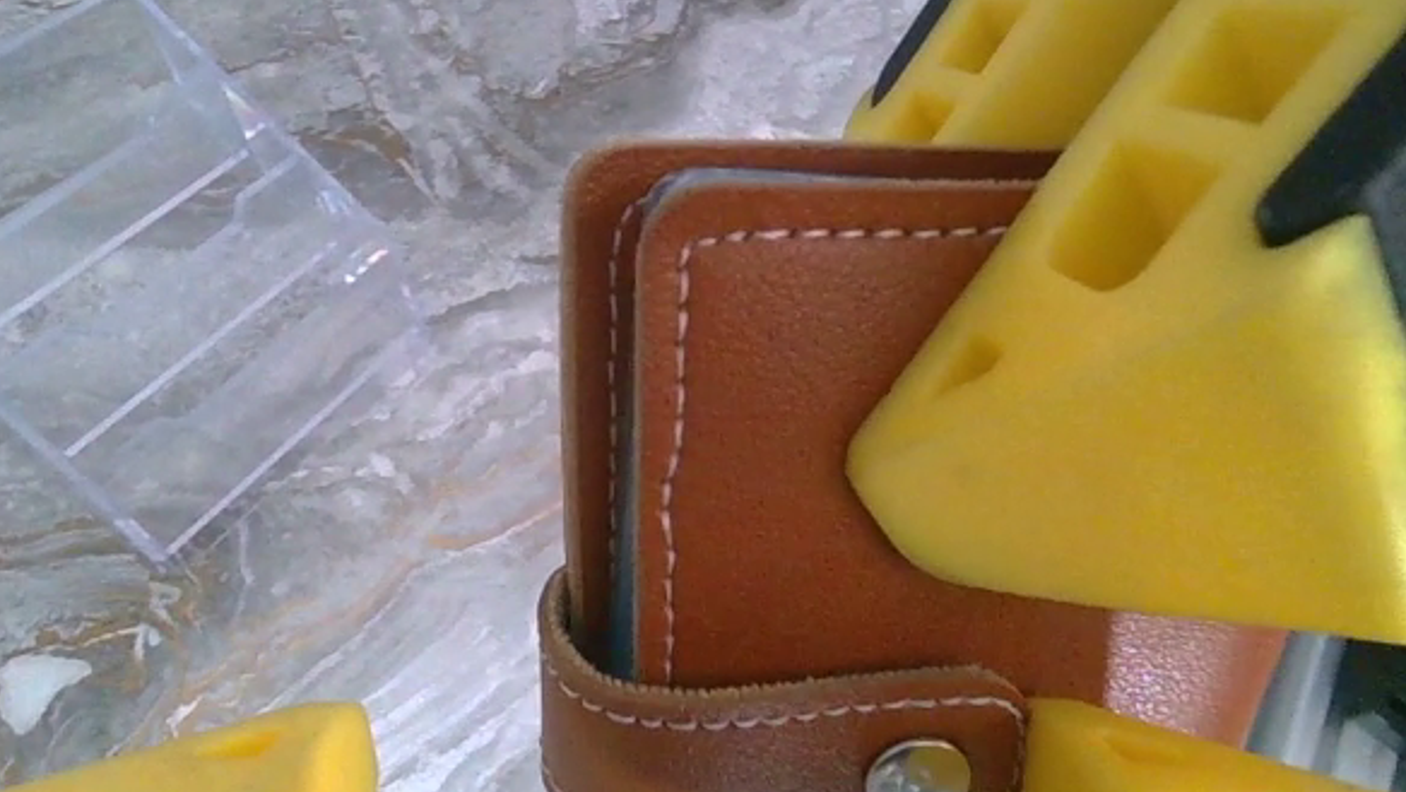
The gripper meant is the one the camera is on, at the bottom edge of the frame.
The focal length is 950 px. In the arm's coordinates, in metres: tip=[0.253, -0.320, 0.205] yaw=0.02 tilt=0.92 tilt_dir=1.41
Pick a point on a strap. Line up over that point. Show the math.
Strap: at (709, 720)
Spot straight below the gripper: (684, 756)
Error right in the picture ~ -0.002 m
Error up in the picture ~ 0.001 m
Picture right, in the arm's axes = (cos(yaw), sin(yaw)) = (cos(0.02), sin(0.02)) = (1.000, 0.020)
Picture up, in the arm's axes = (-sin(yaw), cos(yaw)) = (-0.020, 1.000)
Move = error right * picture right + error up * picture up = -0.002 * (1.000, 0.020) + 0.001 * (-0.020, 1.000) = (-0.002, 0.001) m
Goal = tip + move = (0.253, -0.320) + (-0.002, 0.001) = (0.251, -0.319) m
Length of the move = sqrt((-0.002)**2 + 0.001**2) = 0.002 m
Lined up before the move (within 0.02 m)? 0.002 < 0.02, so yes
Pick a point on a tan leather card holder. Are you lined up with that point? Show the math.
Tan leather card holder: at (805, 448)
Spot straight below the gripper: (684, 756)
Error right in the picture ~ 0.002 m
Error up in the picture ~ 0.020 m
Picture right, in the arm's axes = (cos(yaw), sin(yaw)) = (cos(0.02), sin(0.02)) = (1.000, 0.020)
Picture up, in the arm's axes = (-sin(yaw), cos(yaw)) = (-0.020, 1.000)
Move = error right * picture right + error up * picture up = 0.002 * (1.000, 0.020) + 0.020 * (-0.020, 1.000) = (0.002, 0.020) m
Goal = tip + move = (0.253, -0.320) + (0.002, 0.020) = (0.255, -0.300) m
Length of the move = sqrt(0.002**2 + 0.020**2) = 0.02010 m
Lined up (within 0.02 m)? 0.02010 >= 0.02, so no
